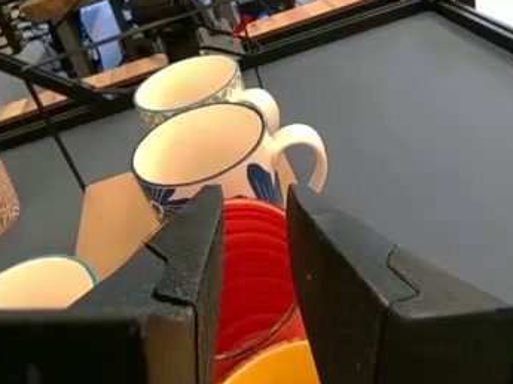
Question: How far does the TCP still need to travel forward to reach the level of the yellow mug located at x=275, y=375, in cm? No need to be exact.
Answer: 4

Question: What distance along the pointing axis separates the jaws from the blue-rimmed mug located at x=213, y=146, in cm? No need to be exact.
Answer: 19

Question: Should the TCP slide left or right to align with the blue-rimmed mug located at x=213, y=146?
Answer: left

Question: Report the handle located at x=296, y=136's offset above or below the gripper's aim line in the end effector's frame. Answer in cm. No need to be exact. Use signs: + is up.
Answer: -5

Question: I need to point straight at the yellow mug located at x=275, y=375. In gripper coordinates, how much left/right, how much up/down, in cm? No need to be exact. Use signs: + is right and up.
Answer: (1, -9)

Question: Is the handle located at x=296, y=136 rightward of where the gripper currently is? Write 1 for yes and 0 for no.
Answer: 1

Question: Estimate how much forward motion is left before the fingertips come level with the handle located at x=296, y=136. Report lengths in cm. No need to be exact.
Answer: 18

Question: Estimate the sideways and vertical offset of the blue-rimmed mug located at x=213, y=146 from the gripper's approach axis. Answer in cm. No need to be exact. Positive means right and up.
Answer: (-2, -7)

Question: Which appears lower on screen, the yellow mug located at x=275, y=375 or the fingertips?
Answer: the yellow mug located at x=275, y=375

